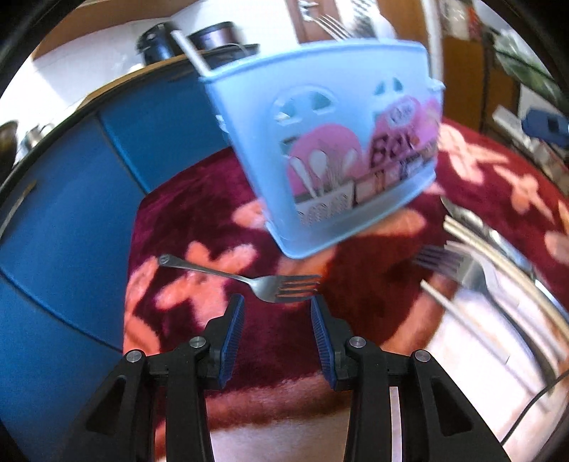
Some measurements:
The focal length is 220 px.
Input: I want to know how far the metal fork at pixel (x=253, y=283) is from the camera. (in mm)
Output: 165 mm
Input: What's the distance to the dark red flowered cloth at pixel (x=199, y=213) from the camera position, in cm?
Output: 24.6 cm
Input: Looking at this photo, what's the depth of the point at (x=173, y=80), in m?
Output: 0.497 m
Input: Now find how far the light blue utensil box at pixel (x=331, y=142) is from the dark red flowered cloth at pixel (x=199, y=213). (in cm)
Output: 18.5 cm
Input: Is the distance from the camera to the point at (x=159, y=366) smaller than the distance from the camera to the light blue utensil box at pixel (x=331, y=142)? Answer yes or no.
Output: yes
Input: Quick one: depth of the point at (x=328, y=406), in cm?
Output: 9.2 cm
